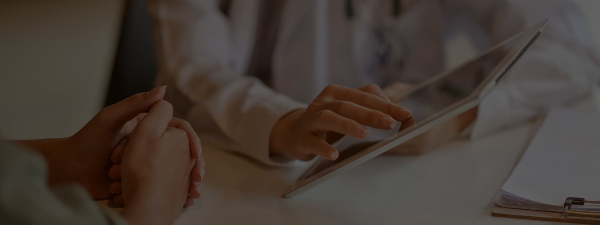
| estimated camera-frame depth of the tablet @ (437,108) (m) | 0.550 |
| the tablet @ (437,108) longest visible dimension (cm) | 23.0 |
